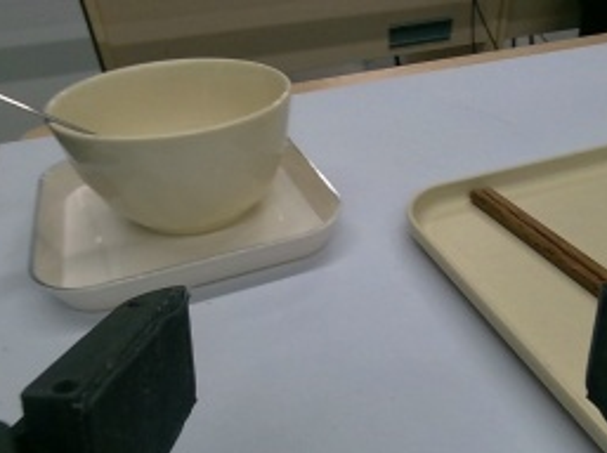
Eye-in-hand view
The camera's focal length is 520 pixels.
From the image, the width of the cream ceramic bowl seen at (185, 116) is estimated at 4.0 inches.
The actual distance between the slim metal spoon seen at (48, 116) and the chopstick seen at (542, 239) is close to 9.6 inches.
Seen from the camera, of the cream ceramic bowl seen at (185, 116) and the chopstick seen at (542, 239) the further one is the cream ceramic bowl.
